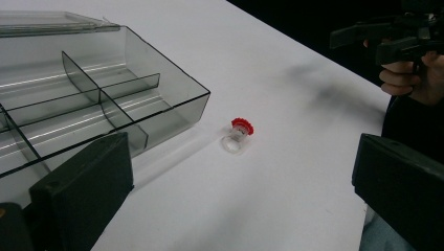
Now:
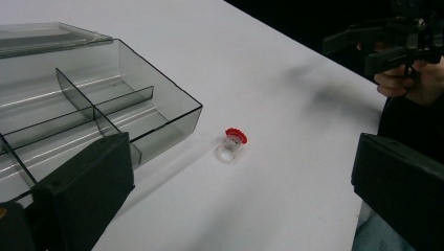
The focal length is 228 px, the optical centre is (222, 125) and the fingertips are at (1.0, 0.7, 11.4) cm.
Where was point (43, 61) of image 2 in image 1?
[50, 44]
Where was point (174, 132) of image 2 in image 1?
[179, 120]
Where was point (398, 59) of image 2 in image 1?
[410, 48]
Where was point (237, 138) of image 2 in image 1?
[244, 128]
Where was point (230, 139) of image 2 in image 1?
[237, 129]
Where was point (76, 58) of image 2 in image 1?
[83, 43]
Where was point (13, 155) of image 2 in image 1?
[17, 132]
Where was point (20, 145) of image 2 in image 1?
[24, 124]
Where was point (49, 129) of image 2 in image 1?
[53, 110]
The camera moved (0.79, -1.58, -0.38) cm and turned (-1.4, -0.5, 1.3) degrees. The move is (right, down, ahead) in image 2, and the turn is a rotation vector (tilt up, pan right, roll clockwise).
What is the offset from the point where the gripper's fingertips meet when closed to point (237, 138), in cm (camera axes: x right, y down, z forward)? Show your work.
Match in image 1: (244, 128)
Lens distortion: small
With the camera's turn undone = (244, 128) rotated by (1.4, 0.5, -1.3) degrees = (246, 122)
Shift in y = 122 - 138 = -16 px
Pixels from centre = 122 - 125 = -3 px
Depth = (focal length * move down - pixels from centre * move ahead) / shift = (228 * (-1.58) - (-3) * (-0.38)) / (-16) = (-360.24 - 1.14) / (-16) = -361.38 / (-16) = 22.6 cm
Right of the camera = (x - centre x) * depth / focal length = (237 - 222) * 22.6 / 228 = 1.5 cm
Down from the camera = (y - centre y) * depth / focal length = (138 - 125) * 22.6 / 228 = 1.3 cm
From the fingertips = (right, down, depth) - fingertips = (1.5, 1.3, 22.6) - (1.0, 0.7, 11.4) = (0.5, 0.6, 11.2) cm
Between the fingers? no
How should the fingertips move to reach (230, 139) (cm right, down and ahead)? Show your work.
Match in image 1: (237, 129)
Lens distortion: small
With the camera's turn undone = (237, 129) rotated by (1.4, 0.5, -1.3) degrees = (239, 123)
Shift in y = 123 - 139 = -16 px
Pixels from centre = 123 - 125 = -2 px
Depth = (focal length * move down - pixels from centre * move ahead) / shift = (228 * (-1.58) - (-2) * (-0.38)) / (-16) = (-360.24 - 0.76) / (-16) = -361 / (-16) = 22.6 cm
Right of the camera = (x - centre x) * depth / focal length = (230 - 222) * 22.6 / 228 = 0.8 cm
Down from the camera = (y - centre y) * depth / focal length = (139 - 125) * 22.6 / 228 = 1.4 cm
From the fingertips = (right, down, depth) - fingertips = (0.8, 1.4, 22.6) - (1.0, 0.7, 11.4) = (-0.2, 0.7, 11.2) cm
Between the fingers? no
